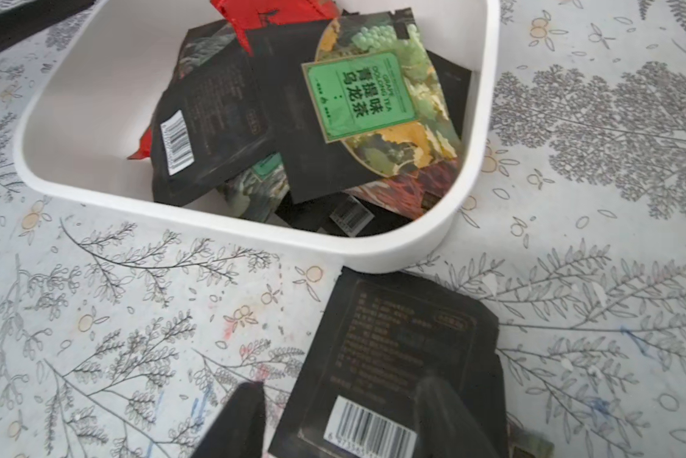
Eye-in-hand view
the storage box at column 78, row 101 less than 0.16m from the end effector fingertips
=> no
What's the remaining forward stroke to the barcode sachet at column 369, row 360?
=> Along where the gripper points, the separation between its tips and the barcode sachet at column 369, row 360 is 2.5in.
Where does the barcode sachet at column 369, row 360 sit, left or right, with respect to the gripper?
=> Aligning the TCP with the barcode sachet at column 369, row 360 requires a shift to the right.
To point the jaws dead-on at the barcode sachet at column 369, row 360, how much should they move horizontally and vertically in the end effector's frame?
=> In the gripper's frame, pointing the fingers straight at the barcode sachet at column 369, row 360 calls for a shift of 0.5in right and 2.5in down.
